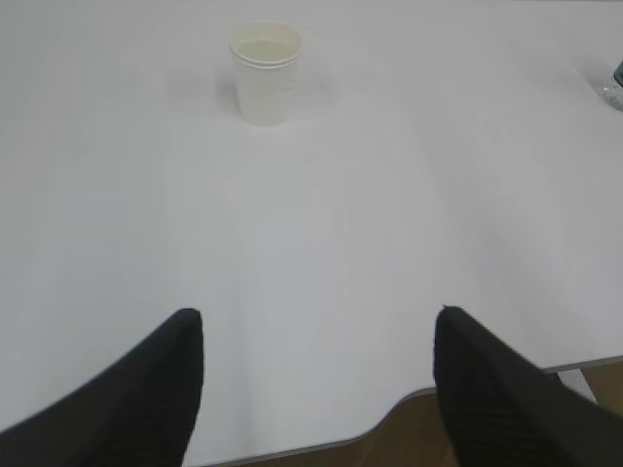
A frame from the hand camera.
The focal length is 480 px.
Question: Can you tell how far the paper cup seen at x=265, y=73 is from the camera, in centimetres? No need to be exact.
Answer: Around 47 centimetres.

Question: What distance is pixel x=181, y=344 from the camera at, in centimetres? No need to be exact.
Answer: Roughly 10 centimetres from the viewpoint.

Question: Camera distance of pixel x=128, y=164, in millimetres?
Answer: Maybe 467 millimetres.

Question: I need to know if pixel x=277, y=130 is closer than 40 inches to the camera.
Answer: yep

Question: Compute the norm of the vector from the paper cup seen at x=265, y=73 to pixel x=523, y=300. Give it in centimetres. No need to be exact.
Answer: My estimate is 32 centimetres.

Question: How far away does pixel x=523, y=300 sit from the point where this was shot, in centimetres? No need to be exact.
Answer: 42 centimetres.

